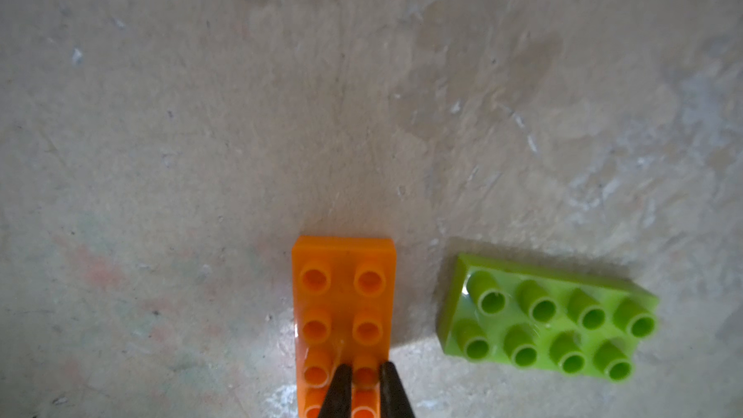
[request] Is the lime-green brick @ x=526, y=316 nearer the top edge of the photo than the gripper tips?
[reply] yes
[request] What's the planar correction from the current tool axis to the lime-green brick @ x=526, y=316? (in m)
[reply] 0.052 to the right, 0.021 up
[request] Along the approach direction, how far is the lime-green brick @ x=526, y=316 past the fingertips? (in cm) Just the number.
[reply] 0.6
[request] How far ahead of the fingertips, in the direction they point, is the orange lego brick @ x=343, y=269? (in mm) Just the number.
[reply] 7
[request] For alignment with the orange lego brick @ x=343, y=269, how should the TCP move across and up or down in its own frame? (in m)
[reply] 0.006 to the left, 0.037 up
